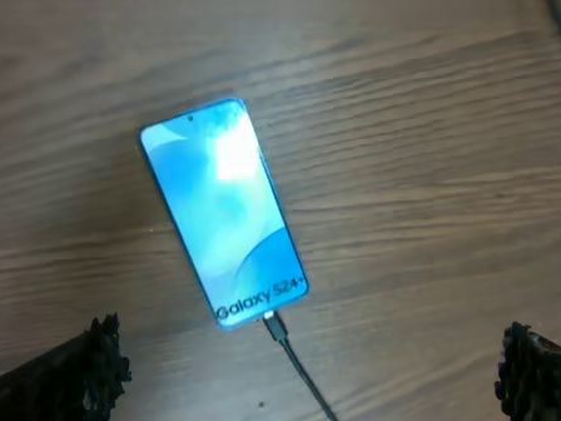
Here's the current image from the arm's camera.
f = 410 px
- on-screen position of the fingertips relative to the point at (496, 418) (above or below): above
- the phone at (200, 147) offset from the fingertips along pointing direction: 0.20m
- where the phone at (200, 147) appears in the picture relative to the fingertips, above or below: above
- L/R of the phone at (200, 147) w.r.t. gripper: left
